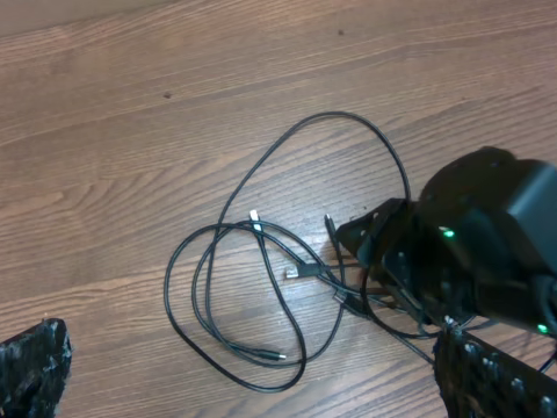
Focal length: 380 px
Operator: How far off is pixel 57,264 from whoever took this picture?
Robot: around 43.9 centimetres
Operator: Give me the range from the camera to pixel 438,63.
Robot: around 52.4 centimetres
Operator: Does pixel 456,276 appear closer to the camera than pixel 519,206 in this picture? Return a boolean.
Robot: false
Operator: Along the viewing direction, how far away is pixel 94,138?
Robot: around 48.2 centimetres
